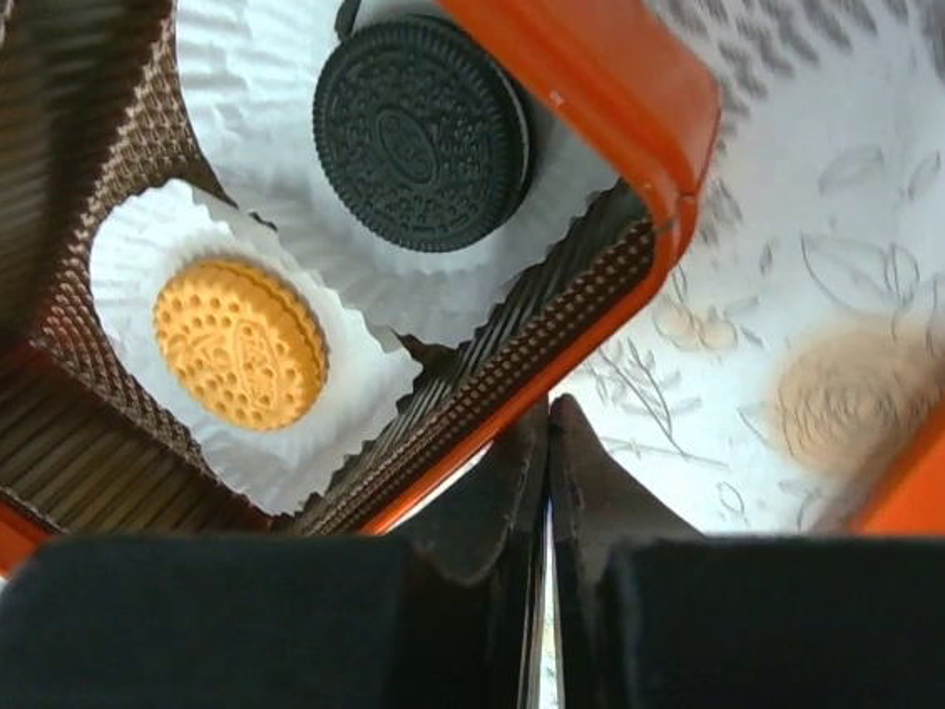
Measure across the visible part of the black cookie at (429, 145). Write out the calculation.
Physical span ~ 4.5 cm
Opposite edges: (348, 37), (493, 229)
Apparent span = sqrt((493 - 348)**2 + (229 - 37)**2) = 241 px
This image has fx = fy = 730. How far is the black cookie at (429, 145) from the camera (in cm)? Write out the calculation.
Depth = focal length * physical span / apparent span = 730 * 4.5 / 241 = 13.6 cm
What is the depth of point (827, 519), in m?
0.183
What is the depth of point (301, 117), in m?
0.155
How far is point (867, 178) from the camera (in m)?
0.138
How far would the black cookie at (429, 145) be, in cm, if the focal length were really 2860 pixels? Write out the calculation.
Depth = focal length * physical span / apparent span = 2860 * 4.5 / 241 = 53.4 cm
